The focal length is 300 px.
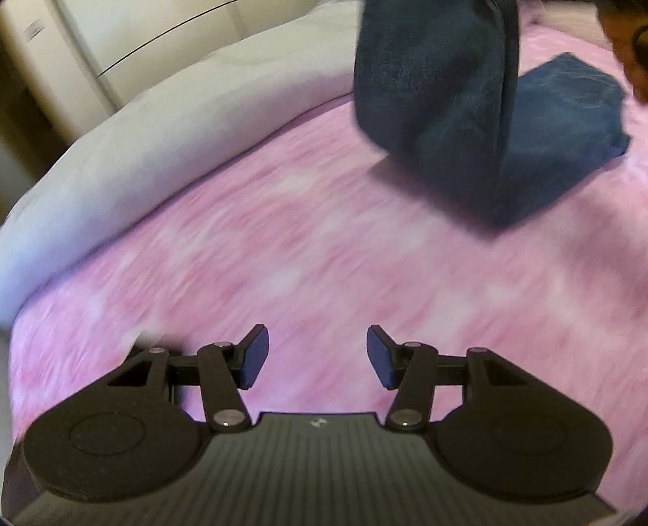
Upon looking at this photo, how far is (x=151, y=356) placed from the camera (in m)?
0.086

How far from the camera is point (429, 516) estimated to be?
0.119 feet

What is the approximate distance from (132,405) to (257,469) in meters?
0.037

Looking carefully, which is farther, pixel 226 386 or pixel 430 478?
pixel 226 386

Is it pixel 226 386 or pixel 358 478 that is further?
pixel 226 386

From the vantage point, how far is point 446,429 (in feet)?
0.189

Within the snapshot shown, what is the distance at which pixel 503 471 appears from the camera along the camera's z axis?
42 millimetres

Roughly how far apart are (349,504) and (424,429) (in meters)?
0.029

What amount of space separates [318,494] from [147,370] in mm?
69

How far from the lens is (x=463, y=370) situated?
3.46 inches

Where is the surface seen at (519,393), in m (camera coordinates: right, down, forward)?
(0.053, 0.034, 0.063)

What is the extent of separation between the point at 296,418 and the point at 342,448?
15mm

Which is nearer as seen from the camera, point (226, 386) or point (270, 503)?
point (270, 503)

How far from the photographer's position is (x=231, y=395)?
0.239ft

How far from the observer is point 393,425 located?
0.205ft

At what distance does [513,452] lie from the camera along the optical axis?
0.149 feet

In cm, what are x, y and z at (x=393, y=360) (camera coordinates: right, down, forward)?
(2.5, 3.2, 10.1)

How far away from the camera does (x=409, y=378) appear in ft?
0.266

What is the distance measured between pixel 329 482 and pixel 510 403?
0.160ft

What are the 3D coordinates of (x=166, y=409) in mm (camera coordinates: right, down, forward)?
(-39, 35, 61)
